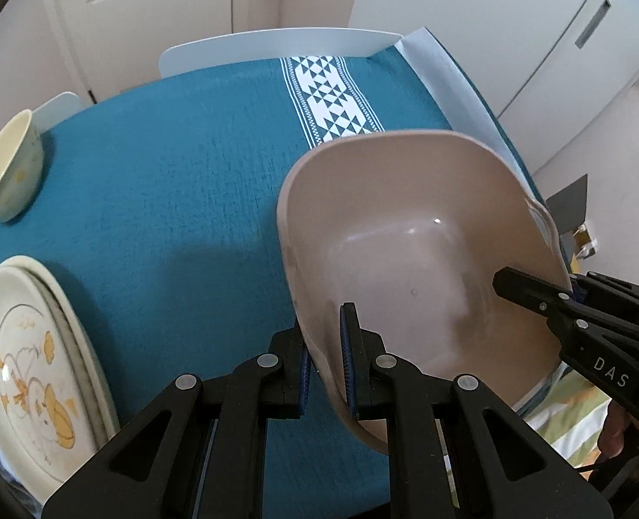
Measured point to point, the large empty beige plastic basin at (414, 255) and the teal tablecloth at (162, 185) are 19.5 cm apart.
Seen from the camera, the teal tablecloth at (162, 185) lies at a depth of 17.3 cm.
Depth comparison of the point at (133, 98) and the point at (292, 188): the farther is the point at (133, 98).
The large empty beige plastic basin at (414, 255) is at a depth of 17.7 cm.
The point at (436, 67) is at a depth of 20.3 cm.
